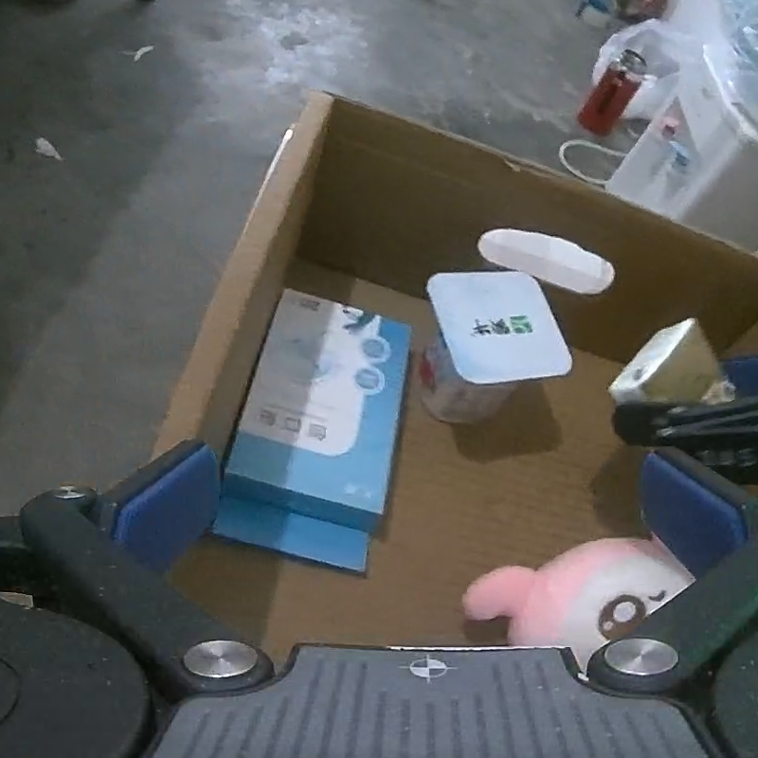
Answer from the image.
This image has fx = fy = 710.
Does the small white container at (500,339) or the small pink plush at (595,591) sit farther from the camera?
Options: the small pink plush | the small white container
the small white container
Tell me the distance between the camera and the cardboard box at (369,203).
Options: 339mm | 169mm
339mm
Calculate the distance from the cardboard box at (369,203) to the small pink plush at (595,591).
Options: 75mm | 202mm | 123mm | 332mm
202mm
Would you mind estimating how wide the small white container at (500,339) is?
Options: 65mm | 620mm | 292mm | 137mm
65mm
